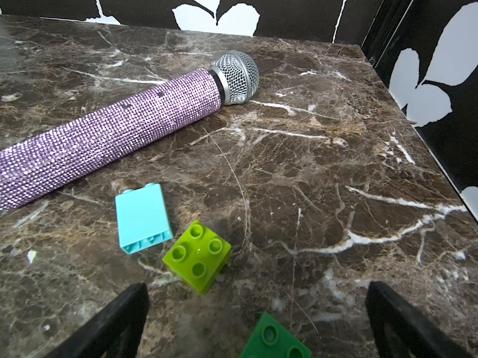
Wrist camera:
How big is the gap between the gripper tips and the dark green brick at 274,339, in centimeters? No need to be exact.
5 centimeters

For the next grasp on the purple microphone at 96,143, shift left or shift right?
left

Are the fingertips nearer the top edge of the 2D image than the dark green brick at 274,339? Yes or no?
yes

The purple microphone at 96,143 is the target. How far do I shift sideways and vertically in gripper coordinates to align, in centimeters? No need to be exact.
left 12 centimeters / up 3 centimeters

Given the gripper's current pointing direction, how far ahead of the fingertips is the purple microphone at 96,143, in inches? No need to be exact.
4 inches

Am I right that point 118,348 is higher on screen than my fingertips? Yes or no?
no

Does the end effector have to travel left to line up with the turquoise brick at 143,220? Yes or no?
yes

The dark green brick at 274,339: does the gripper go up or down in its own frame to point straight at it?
down

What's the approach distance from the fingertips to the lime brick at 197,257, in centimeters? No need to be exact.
4 centimeters

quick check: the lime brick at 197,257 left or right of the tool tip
left

